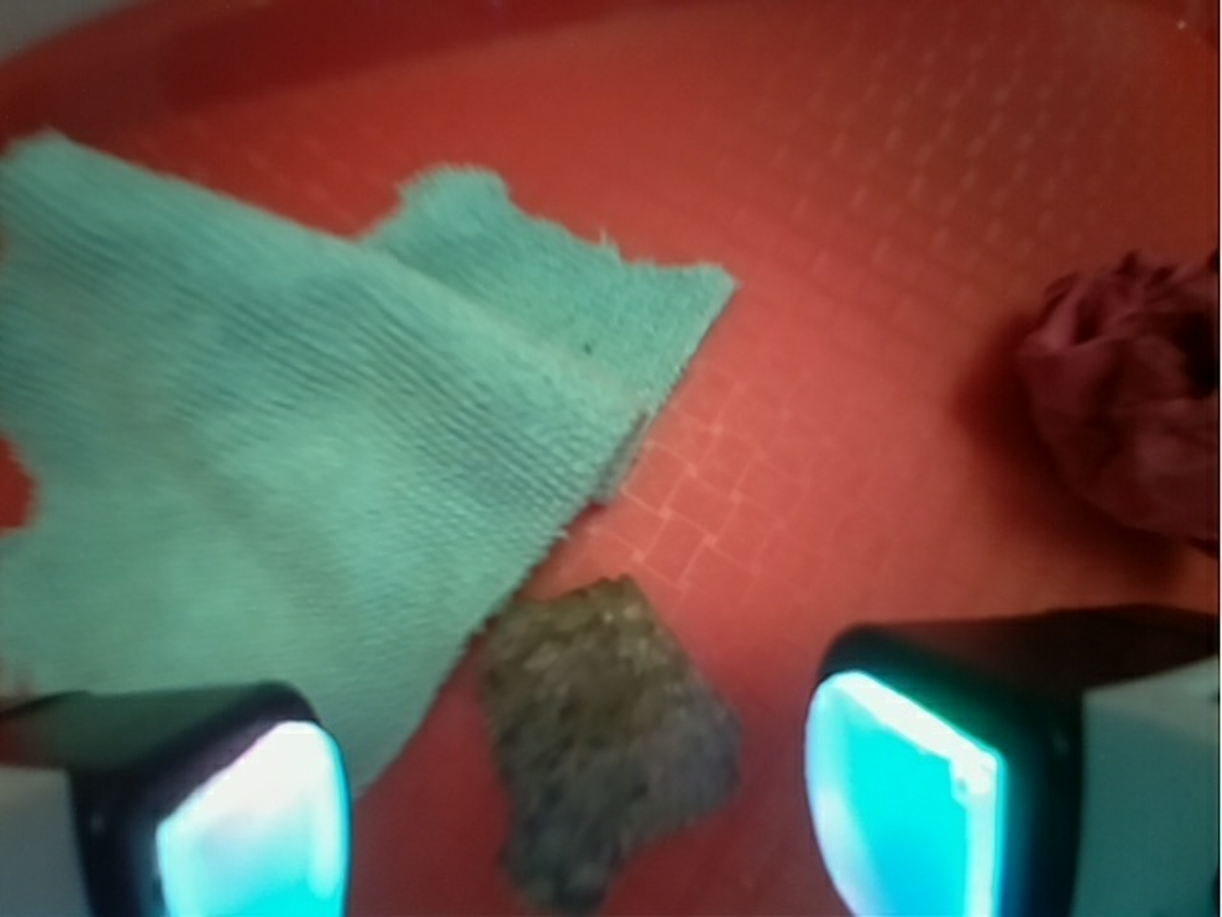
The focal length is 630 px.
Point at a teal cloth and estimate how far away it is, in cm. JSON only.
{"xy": [289, 459], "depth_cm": 13.2}
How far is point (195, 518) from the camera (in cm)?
13.4
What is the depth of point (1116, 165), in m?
0.146
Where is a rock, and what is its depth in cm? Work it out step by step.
Pixel: (610, 736)
Edges: (494, 762), (740, 726)
Size in pixels = √((740 - 494)² + (762 - 726)²) = 249 px
Physical size ≈ 5.1 cm
Distance from the camera = focal length · physical size / size in pixels = 630 · 5.1 / 249 = 12.9 cm
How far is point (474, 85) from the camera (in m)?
0.147
